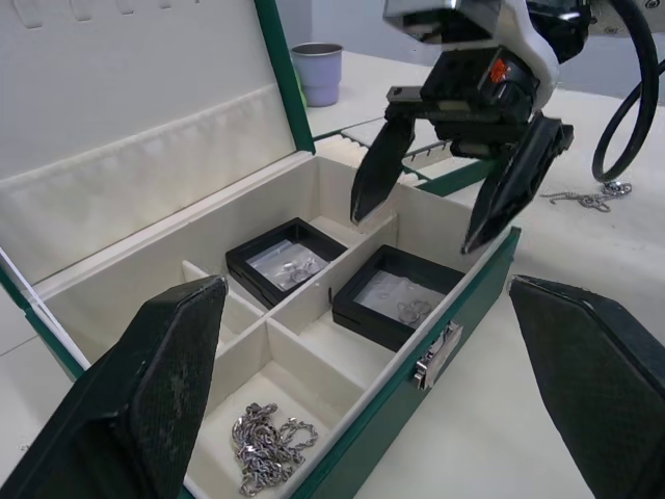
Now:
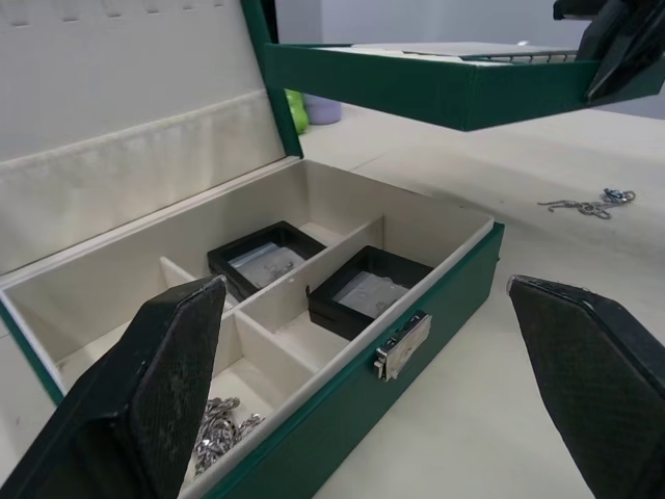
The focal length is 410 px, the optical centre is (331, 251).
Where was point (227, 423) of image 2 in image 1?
[268, 429]
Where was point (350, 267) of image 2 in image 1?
[369, 268]
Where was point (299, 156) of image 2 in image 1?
[311, 151]
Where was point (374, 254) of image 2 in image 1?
[390, 252]
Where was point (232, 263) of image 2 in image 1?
[250, 263]
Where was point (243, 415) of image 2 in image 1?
[281, 419]
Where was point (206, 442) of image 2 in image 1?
[249, 448]
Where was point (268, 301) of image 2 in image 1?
[295, 306]
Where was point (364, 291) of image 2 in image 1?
[384, 292]
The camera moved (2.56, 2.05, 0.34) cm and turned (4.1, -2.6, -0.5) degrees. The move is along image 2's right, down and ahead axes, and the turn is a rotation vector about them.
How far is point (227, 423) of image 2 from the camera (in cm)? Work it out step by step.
Same point in image 1: (268, 429)
Lens distortion: small
Corrected for the turn = (268, 429) rotated by (-4.1, 2.6, 0.5) degrees = (283, 463)
Parallax in x = 283 - 227 = 56 px
Pixels from centre = 283 - 331 = -48 px
Depth = (focal length × move right - pixels from centre × move ahead) / parallax = (410 × 2.56 - (-48) × 0.34) / 56 = (1049.6 - (-16.32)) / 56 = 1065.92 / 56 = 19.0 cm
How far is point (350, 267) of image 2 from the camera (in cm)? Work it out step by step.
Same point in image 1: (369, 268)
Lens distortion: small
Corrected for the turn = (369, 268) rotated by (-4.1, 2.6, 0.5) degrees = (388, 298)
Parallax in x = 388 - 350 = 38 px
Pixels from centre = 388 - 331 = 57 px
Depth = (focal length × move right - pixels from centre × move ahead) / parallax = (410 × 2.56 - 57 × 0.34) / 38 = (1049.6 - 19.38) / 38 = 1030.22 / 38 = 27.1 cm
